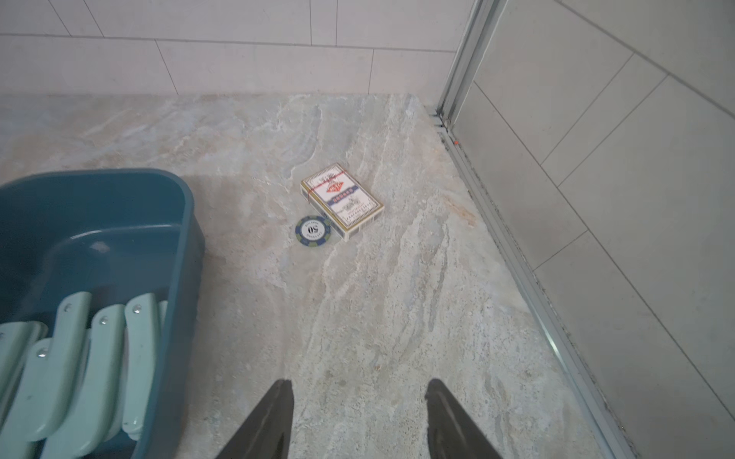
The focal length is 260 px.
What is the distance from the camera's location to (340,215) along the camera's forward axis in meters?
0.29

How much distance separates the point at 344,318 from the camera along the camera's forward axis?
9.85 inches

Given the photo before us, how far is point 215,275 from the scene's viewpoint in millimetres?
261

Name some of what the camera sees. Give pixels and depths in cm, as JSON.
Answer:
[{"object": "blue box", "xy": [187, 206], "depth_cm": 22.1}, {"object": "poker chip", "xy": [312, 230], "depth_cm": 29.6}, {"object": "card deck", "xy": [342, 199], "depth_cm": 30.4}]

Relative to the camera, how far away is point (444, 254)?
11.87 inches

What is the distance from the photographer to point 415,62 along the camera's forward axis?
0.44 metres

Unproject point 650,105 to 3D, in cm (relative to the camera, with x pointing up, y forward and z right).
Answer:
(11.0, 22.4, 25.6)

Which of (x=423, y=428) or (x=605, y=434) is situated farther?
(x=605, y=434)

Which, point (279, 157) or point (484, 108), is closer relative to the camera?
point (279, 157)

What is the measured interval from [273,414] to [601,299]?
0.34 meters

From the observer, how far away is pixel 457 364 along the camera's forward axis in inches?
9.36

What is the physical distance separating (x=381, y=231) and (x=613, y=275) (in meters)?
0.23

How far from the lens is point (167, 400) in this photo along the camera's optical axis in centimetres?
16.7

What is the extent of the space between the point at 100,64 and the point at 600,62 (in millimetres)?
627

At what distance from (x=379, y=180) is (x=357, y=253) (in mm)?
114

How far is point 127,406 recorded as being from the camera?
0.20 meters

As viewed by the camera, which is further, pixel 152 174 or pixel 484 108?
pixel 484 108

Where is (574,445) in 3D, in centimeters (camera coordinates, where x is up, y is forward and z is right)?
(-15.8, 21.2, 18.0)
